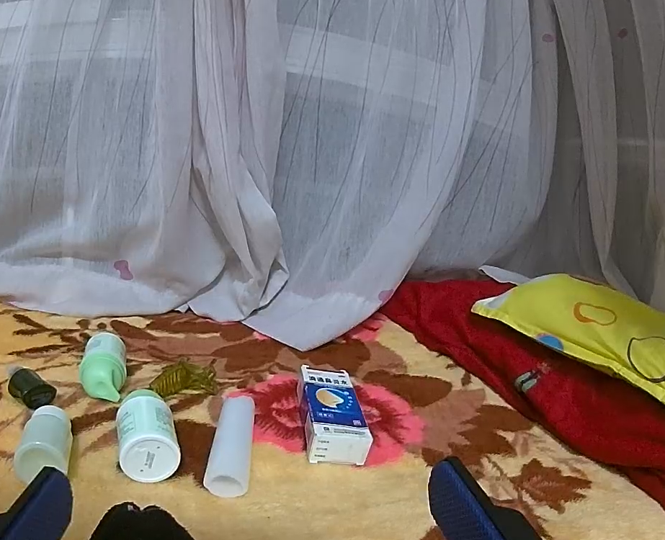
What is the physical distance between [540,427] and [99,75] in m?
0.751

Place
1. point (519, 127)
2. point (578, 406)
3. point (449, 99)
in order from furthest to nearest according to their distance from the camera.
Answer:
point (519, 127)
point (449, 99)
point (578, 406)

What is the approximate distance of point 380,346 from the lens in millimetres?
630

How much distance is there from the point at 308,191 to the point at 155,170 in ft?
0.768

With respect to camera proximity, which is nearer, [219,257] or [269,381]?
[269,381]

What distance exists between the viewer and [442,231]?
2.397 feet

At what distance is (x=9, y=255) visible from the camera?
1.841ft

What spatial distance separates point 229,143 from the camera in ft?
1.843

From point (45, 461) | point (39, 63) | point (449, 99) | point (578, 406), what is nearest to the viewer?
point (45, 461)

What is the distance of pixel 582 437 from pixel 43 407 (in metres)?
0.523

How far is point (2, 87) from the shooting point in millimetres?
502

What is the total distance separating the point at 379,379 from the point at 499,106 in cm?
51.9

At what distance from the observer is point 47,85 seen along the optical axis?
515 mm

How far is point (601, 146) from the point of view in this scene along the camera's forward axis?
66.5cm

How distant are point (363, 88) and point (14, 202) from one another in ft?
1.866

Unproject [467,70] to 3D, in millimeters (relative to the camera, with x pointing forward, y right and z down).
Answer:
(647, 227, -326)

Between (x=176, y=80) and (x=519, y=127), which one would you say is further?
(x=519, y=127)

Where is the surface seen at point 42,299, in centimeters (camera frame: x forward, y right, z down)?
(55.3, -42.5, 3.1)

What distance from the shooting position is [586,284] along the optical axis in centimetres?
57.0

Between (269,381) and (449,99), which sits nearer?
(269,381)

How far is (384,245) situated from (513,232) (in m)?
0.286

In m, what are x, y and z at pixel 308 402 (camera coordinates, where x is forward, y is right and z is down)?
(0.383, -0.020, 0.118)

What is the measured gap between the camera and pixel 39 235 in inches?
22.54
